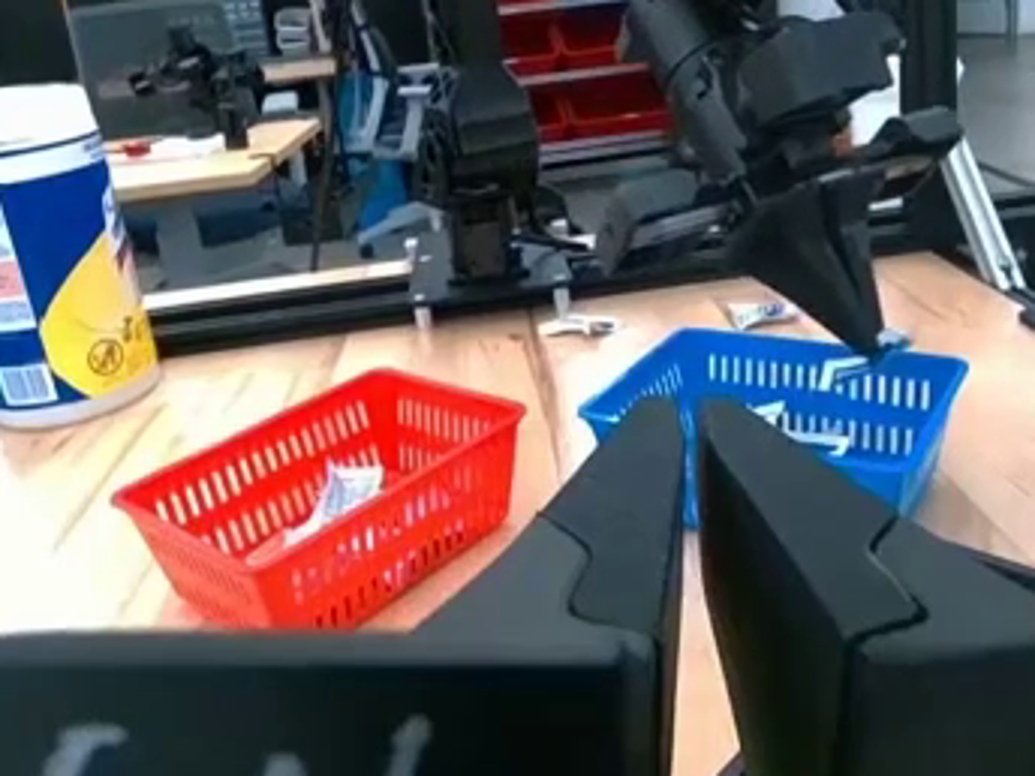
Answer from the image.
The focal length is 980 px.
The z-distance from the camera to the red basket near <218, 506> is 44.0 centimetres.
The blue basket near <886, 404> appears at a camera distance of 47.2 centimetres.
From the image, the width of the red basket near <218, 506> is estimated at 15.5 centimetres.
